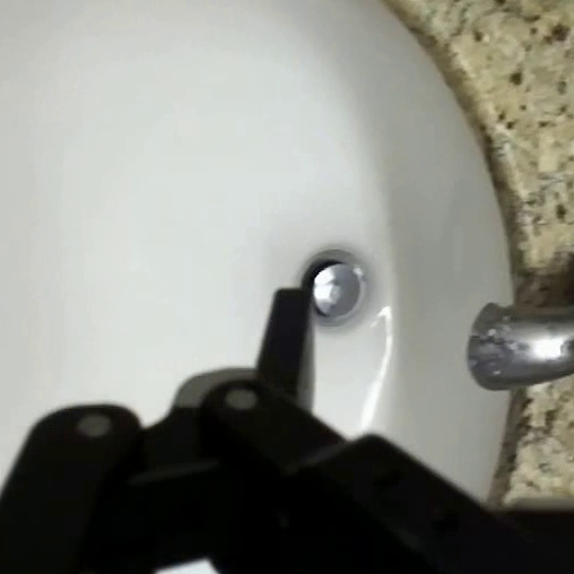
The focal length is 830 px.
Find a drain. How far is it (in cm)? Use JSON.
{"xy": [337, 284], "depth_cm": 57.0}
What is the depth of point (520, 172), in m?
0.455
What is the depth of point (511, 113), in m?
0.450
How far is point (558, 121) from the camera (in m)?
0.464
